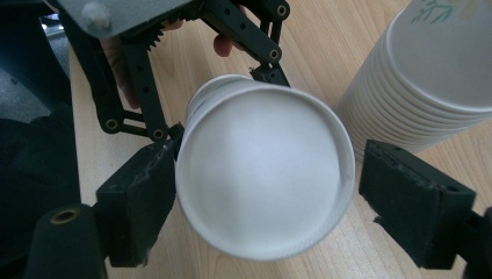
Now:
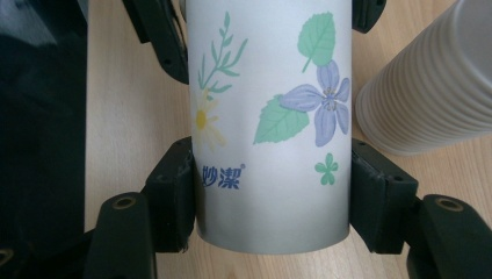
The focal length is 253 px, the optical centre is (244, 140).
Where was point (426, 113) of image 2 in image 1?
[390, 128]
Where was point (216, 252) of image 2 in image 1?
out of view
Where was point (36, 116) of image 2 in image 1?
[34, 192]
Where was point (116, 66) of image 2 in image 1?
[102, 132]
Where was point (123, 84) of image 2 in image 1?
[111, 147]
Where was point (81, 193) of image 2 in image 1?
hidden
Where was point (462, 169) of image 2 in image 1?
[447, 167]
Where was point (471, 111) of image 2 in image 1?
[426, 122]
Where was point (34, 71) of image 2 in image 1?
[29, 148]
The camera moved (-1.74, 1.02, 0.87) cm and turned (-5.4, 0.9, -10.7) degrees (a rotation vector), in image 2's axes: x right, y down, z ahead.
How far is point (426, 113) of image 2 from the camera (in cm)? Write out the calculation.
Same point in image 1: (390, 128)
Lens distortion: small
Without the rotation = (390, 128) rotated by (5.4, -0.9, 10.7) degrees = (387, 131)
Disparity in x = 387 - 426 = -39 px
Pixels from centre = 387 - 244 = 143 px
Depth = (focal length · move right - pixels from centre · move ahead) / disparity = (253 · (-1.74) - 143 · 0.87) / (-39) = (-440.22 - 124.41) / (-39) = -564.63 / (-39) = 14.5 cm
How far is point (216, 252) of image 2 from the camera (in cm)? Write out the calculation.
Same point in image 1: out of view, so can't triangulate
Estimated depth ≈ 18.0 cm
